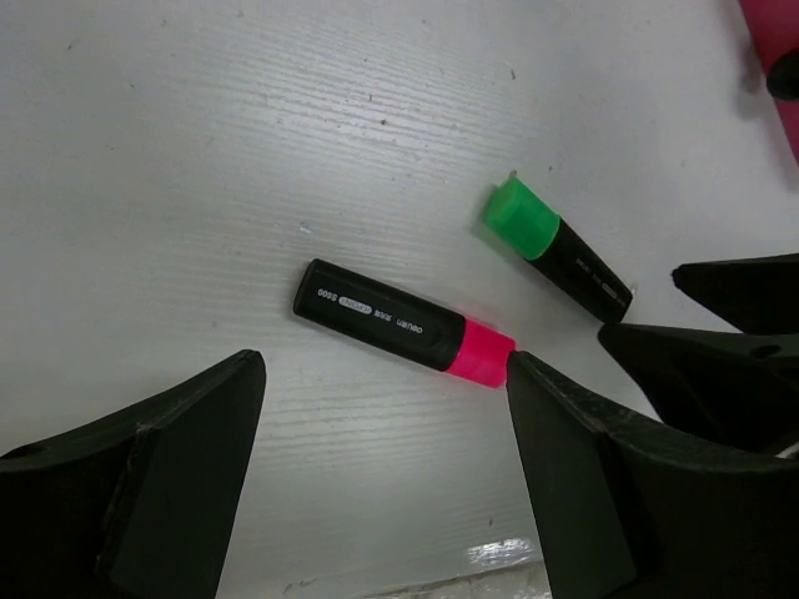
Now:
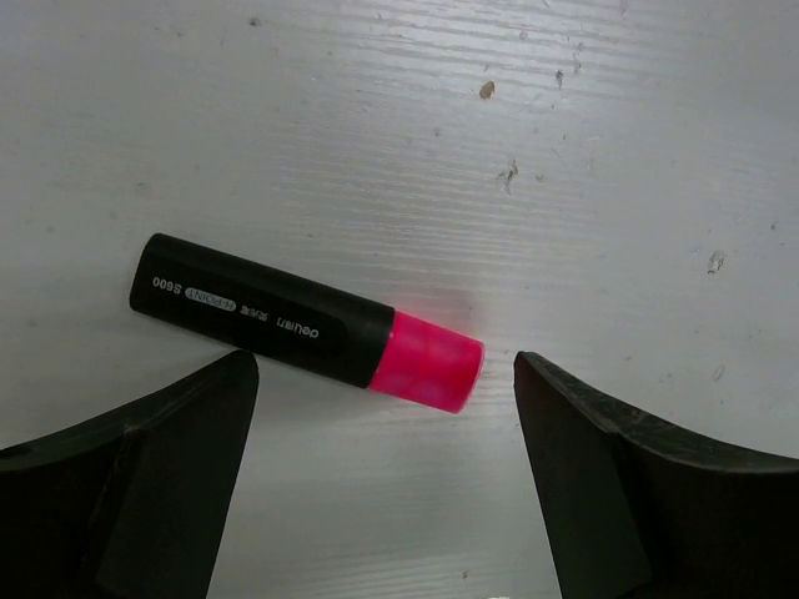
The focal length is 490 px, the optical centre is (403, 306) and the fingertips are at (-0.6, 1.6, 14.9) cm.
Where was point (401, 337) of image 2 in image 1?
[470, 335]
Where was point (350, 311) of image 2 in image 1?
[439, 317]
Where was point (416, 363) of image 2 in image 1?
[478, 353]
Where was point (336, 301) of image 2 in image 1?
[431, 309]
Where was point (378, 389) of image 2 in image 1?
[453, 373]
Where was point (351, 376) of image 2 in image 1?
[437, 362]
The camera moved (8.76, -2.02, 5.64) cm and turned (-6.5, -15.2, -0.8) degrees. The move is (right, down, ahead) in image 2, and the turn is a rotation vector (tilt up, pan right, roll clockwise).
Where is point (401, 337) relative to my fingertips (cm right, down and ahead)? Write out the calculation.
In image 1: (470, 335)
Lens distortion: small
Without the rotation = (470, 335) rotated by (6.5, 15.2, 0.8) degrees = (611, 281)
Shift in x = 611 − 401 = 210 px
Pixels from centre = 611 − 403 = 208 px
Depth = (focal length × move right − pixels from centre × move ahead) ÷ shift = (490 × 8.76 − 208 × 5.64) ÷ 210 = (4292.4 − 1173.12) ÷ 210 = 3119.28 ÷ 210 = 14.9 cm
Right of the camera = (x − centre x) × depth ÷ focal length = (401 − 403) × 14.9 ÷ 490 = -0.1 cm
Down from the camera = (y − centre y) × depth ÷ focal length = (337 − 306) × 14.9 ÷ 490 = 0.9 cm
Offset = (right, down, depth) − fingertips = (-0.1, 0.9, 14.9) − (-0.6, 1.6, 14.9) = (0.5, -0.7, 0.0) cm
Would the fingertips close on that exact spot? yes
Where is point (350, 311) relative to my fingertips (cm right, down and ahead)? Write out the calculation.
In image 1: (439, 317)
Lens distortion: small
Without the rotation = (439, 317) rotated by (6.5, 15.2, 0.8) degrees = (576, 261)
Shift in x = 576 − 350 = 226 px
Pixels from centre = 576 − 403 = 173 px
Depth = (focal length × move right − pixels from centre × move ahead) ÷ shift = (490 × 8.76 − 173 × 5.64) ÷ 226 = (4292.4 − 975.72) ÷ 226 = 3316.68 ÷ 226 = 14.7 cm
Right of the camera = (x − centre x) × depth ÷ focal length = (350 − 403) × 14.7 ÷ 490 = -1.6 cm
Down from the camera = (y − centre y) × depth ÷ focal length = (311 − 306) × 14.7 ÷ 490 = 0.1 cm
Offset = (right, down, depth) − fingertips = (-1.6, 0.1, 14.7) − (-0.6, 1.6, 14.9) = (-1.0, -1.5, -0.2) cm
Would the fingertips close on that exact spot? maybe
